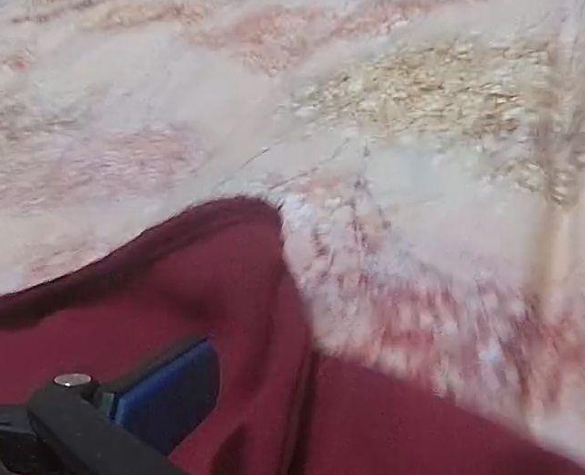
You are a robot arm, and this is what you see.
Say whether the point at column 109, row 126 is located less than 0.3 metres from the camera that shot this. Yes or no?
no
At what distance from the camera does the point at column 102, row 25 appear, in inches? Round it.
about 32 inches
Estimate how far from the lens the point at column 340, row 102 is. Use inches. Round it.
about 15 inches
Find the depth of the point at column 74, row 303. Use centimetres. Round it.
about 25 centimetres
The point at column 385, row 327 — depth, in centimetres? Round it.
about 22 centimetres
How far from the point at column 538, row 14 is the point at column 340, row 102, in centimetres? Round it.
about 17 centimetres
